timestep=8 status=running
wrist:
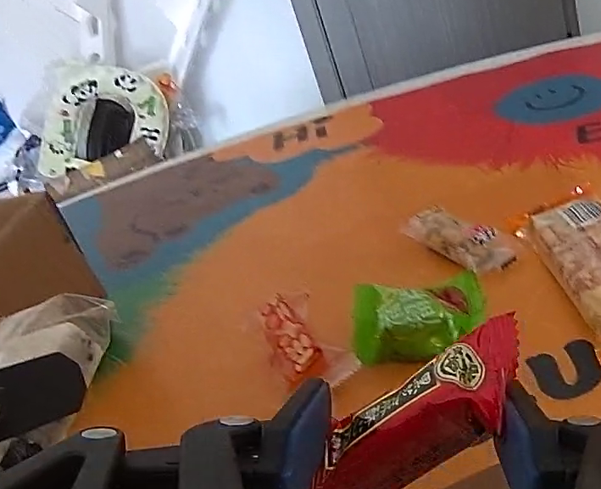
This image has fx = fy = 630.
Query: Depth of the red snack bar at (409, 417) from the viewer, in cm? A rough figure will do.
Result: 12
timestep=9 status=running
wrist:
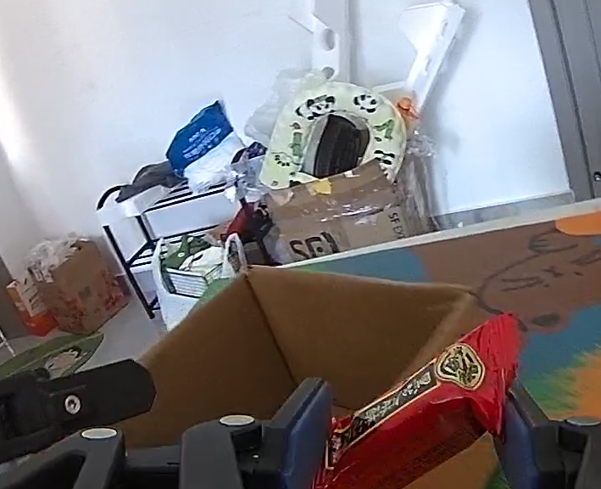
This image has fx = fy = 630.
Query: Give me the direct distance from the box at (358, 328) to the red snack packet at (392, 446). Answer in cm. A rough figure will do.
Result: 21
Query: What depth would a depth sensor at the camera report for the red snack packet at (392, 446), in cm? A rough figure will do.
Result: 12
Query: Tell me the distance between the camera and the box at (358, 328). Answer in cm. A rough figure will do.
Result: 33
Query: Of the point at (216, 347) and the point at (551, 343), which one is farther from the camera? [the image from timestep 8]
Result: point at (216, 347)
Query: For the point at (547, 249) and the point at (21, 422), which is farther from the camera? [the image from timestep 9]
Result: point at (547, 249)
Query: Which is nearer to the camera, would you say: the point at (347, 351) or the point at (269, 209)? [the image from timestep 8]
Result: point at (347, 351)
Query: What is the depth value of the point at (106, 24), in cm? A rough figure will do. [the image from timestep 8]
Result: 180
